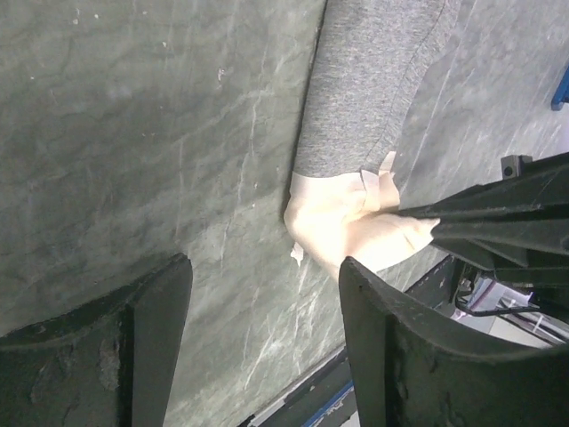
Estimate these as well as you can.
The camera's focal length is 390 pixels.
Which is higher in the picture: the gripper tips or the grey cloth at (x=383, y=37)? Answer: the grey cloth at (x=383, y=37)
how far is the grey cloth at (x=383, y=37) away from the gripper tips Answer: 114 millimeters
